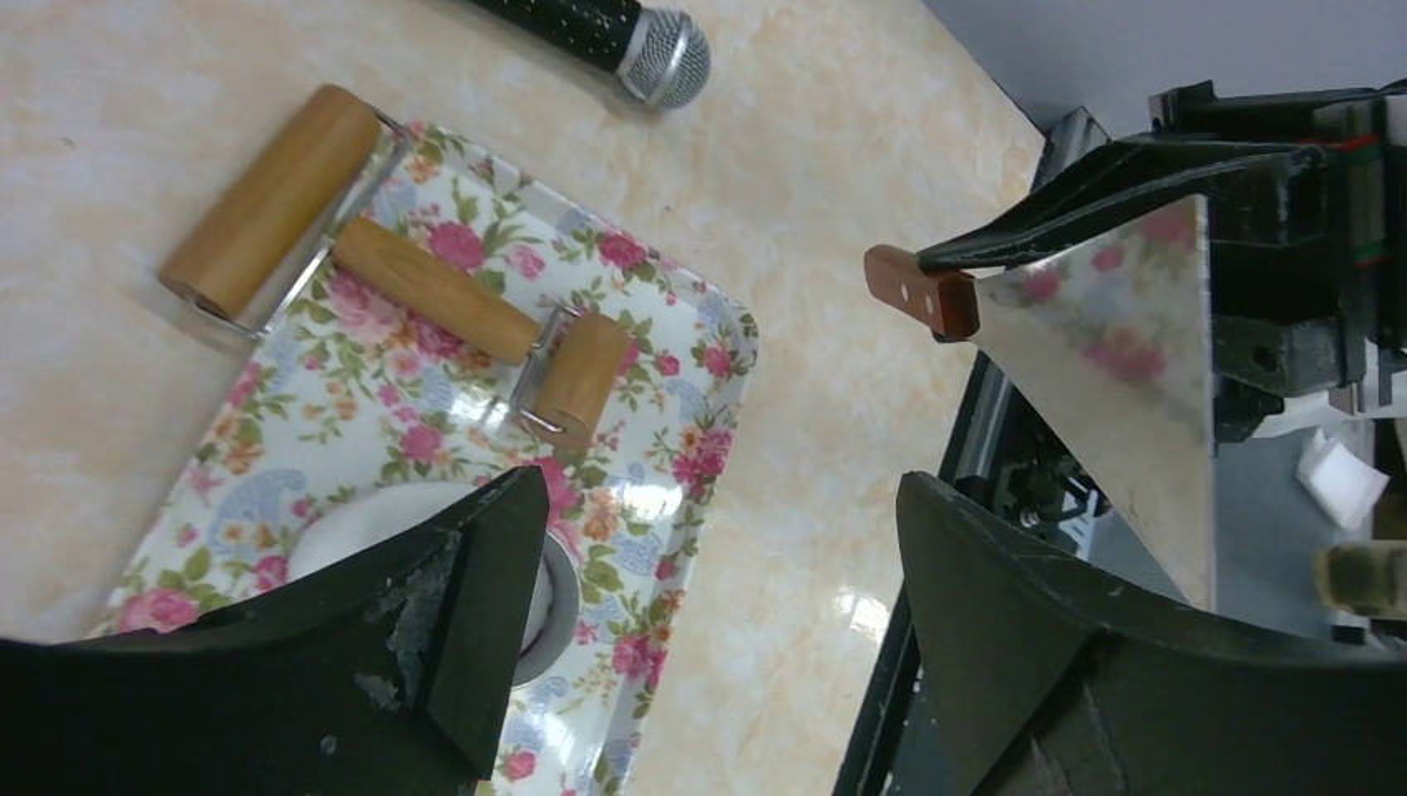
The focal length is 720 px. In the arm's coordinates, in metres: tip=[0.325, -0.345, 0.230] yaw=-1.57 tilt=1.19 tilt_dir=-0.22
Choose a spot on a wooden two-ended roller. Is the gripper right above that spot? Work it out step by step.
Wooden two-ended roller: at (440, 287)
Spot straight below the gripper: (495, 544)
Error right in the image ≈ -0.039 m
Error up in the image ≈ 0.104 m
Image right, in the arm's axes = (cos(yaw), sin(yaw)) = (cos(-1.57), sin(-1.57)) = (0.001, -1.000)
Image up, in the arm's axes = (-sin(yaw), cos(yaw)) = (1.000, 0.001)
Move = error right × image right + error up × image up = -0.039 × (0.001, -1.000) + 0.104 × (1.000, 0.001) = (0.104, 0.039) m
New position = tip + move = (0.325, -0.345) + (0.104, 0.039) = (0.429, -0.306) m
Length of the move = √(0.104² + 0.039²) = 0.111 m
Lined up (within 0.02 m)? 0.111 ≥ 0.02, so no
